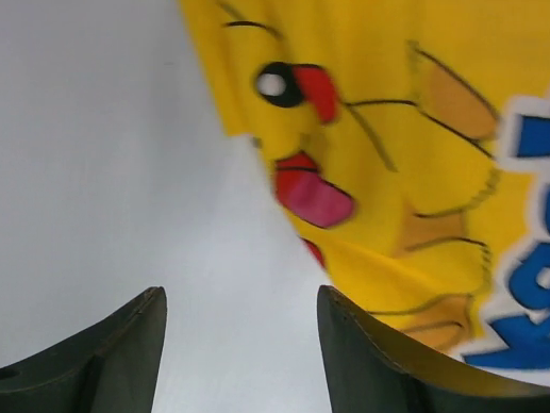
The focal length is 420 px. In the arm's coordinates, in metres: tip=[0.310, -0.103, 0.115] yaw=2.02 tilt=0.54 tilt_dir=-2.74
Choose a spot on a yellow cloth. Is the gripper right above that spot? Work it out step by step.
Yellow cloth: pixel (372, 94)
Spot straight below the gripper: (237, 222)
Error right in the image ≈ 0.070 m
Error up in the image ≈ 0.069 m
Image right, in the arm's axes = (cos(yaw), sin(yaw)) = (cos(2.02), sin(2.02)) = (-0.434, 0.901)
Image up, in the arm's axes = (-sin(yaw), cos(yaw)) = (-0.901, -0.434)
Move = error right * image right + error up * image up = 0.070 * (-0.434, 0.901) + 0.069 * (-0.901, -0.434) = (-0.093, 0.033) m
Target = tip + move = (0.310, -0.103) + (-0.093, 0.033) = (0.217, -0.070) m
Length of the move = sqrt((-0.093)^2 + 0.033^2) = 0.099 m
Lined up (within 0.02 m)? 0.099 >= 0.02, so no
